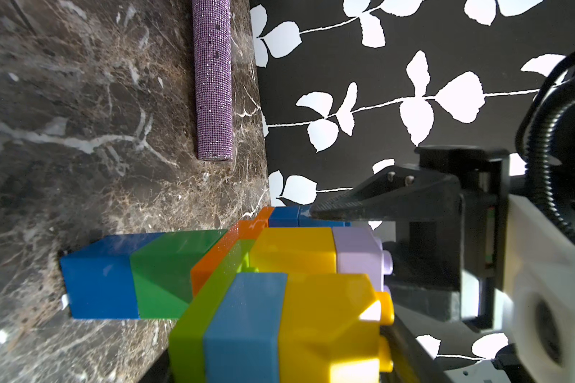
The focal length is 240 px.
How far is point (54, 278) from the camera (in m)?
0.119
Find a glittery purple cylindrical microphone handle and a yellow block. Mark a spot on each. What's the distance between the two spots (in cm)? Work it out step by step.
Glittery purple cylindrical microphone handle: pixel (210, 3), depth ≈ 25.5 cm
Yellow block: pixel (291, 250), depth ≈ 10.4 cm
Difference across the image ≈ 22.1 cm
Depth difference = 25.5 - 10.4 = 15.1 cm
Straight-line distance = √(difference across the image² + depth difference²) = √(22.1² + 15.1²) = 26.8 cm
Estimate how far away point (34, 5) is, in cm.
12.0
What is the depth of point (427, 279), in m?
0.145
